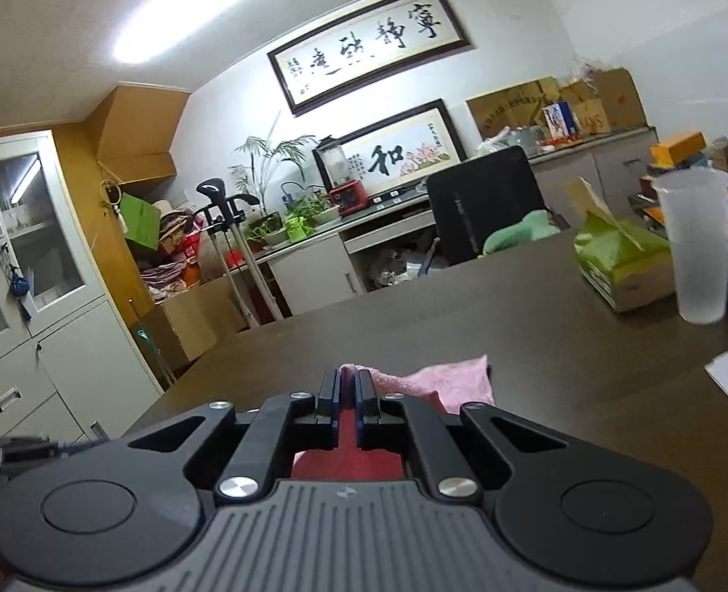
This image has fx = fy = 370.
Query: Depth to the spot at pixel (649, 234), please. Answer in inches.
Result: 12.8 inches
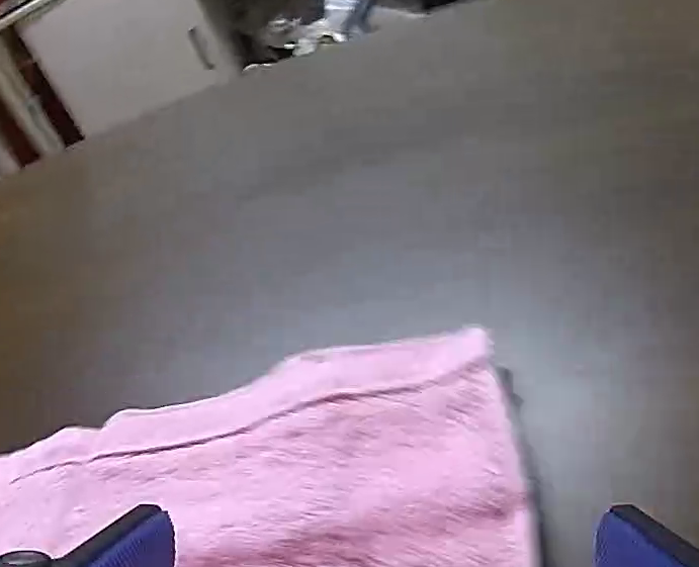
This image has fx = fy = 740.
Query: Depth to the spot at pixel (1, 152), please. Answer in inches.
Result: 65.6 inches
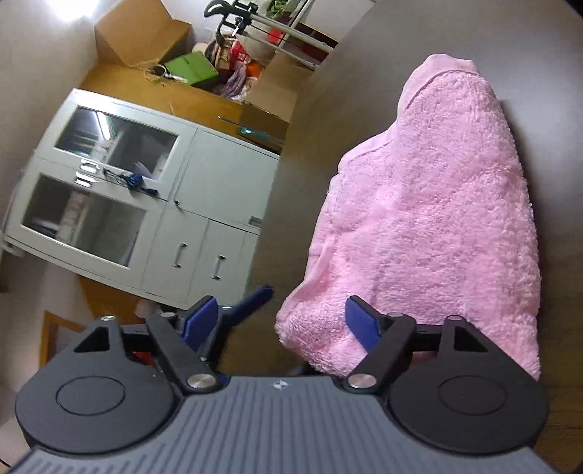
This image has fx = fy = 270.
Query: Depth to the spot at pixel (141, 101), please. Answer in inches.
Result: 57.8 inches
